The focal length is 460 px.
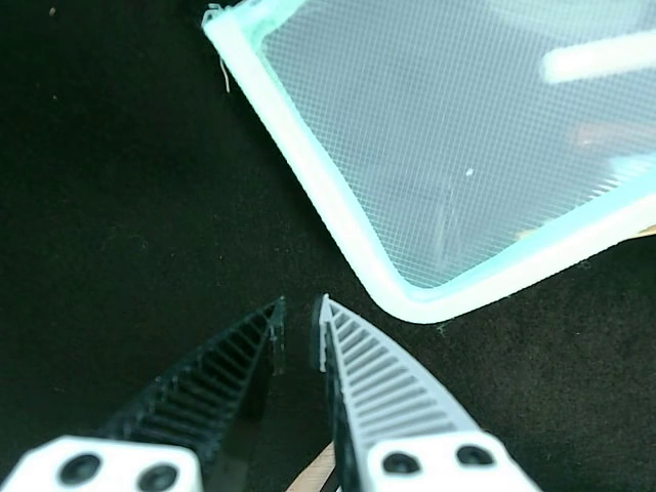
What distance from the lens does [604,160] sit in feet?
0.598

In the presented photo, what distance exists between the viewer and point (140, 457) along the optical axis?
0.070m

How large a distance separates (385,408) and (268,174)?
122mm

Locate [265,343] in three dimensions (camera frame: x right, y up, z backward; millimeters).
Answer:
(-16, -25, -119)

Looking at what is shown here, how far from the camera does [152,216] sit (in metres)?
0.197

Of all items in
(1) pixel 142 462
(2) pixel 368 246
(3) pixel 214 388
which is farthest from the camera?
(2) pixel 368 246

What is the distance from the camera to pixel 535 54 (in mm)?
173

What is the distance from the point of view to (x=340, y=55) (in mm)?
175

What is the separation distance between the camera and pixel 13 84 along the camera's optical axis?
7.27 inches

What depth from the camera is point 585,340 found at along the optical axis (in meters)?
0.205

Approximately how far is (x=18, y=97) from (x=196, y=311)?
112mm

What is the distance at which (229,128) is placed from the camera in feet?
0.611

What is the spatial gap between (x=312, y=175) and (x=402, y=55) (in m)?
0.061

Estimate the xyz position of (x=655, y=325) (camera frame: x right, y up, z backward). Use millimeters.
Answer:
(143, -34, -202)

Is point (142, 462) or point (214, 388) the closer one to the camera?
point (142, 462)

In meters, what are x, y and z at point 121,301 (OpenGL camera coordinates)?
(-0.093, -0.024, -0.209)

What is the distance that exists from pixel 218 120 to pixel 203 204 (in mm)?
35

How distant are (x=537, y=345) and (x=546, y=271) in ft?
0.219

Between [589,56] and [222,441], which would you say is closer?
[222,441]

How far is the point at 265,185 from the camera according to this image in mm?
192

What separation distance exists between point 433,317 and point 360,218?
4.4cm

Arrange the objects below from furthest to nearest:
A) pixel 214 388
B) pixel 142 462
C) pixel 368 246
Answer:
pixel 368 246, pixel 214 388, pixel 142 462
